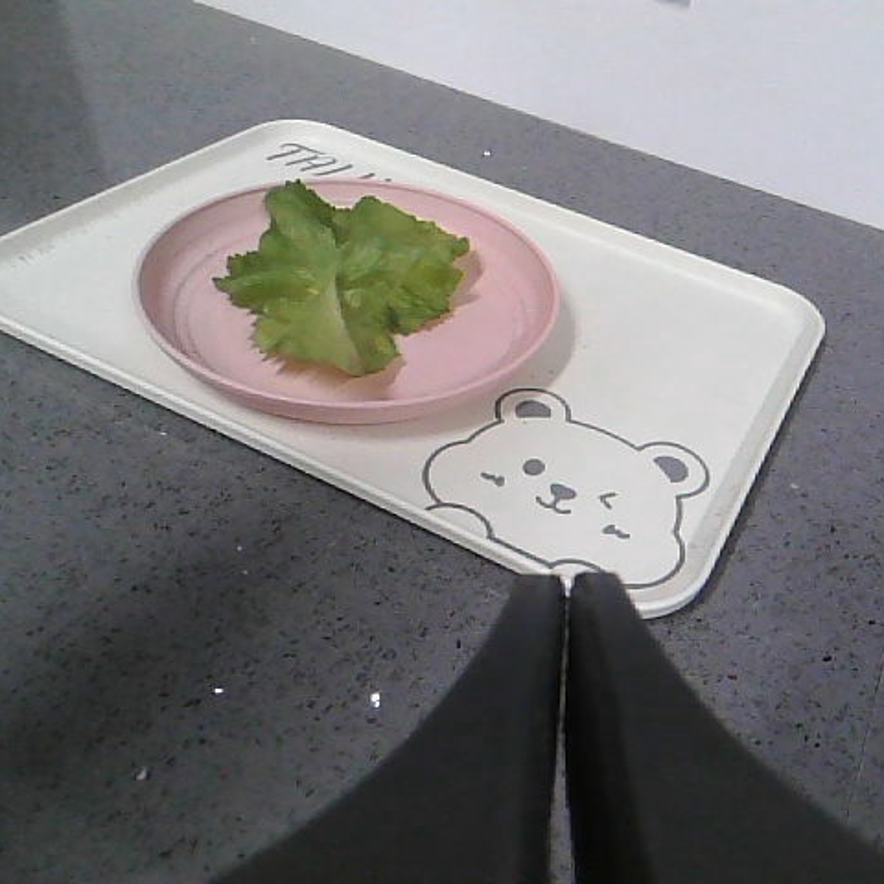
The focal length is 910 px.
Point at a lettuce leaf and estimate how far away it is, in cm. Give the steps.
Location: (336, 280)
Opposite edges: (258, 248), (426, 322)
Size in pixels = sqrt((426 - 258)**2 + (322 - 248)**2) = 184 px
Real size ~ 9.5 cm
Distance = focal length * real size / size in pixels = 910 * 9.5 / 184 = 47.0 cm
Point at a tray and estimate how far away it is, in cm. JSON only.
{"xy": [614, 455], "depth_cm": 40.5}
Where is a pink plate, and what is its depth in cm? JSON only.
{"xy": [503, 314], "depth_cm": 46.5}
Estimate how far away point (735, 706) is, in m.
0.317
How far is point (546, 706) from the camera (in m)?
0.085
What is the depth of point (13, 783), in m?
0.257
